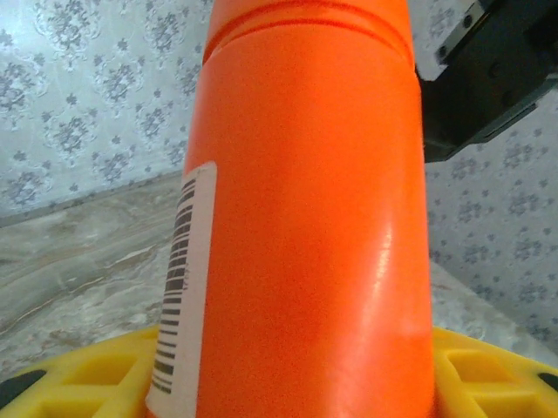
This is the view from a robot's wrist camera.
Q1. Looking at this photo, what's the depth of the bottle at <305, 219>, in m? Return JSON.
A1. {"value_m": 0.052}

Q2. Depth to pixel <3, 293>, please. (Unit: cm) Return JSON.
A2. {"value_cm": 34.4}

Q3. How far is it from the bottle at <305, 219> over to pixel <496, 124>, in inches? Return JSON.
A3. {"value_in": 5.9}

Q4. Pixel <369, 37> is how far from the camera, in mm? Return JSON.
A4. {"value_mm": 61}

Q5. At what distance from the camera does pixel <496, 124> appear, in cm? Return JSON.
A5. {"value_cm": 15.9}

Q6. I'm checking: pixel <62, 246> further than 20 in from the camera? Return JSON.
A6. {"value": false}

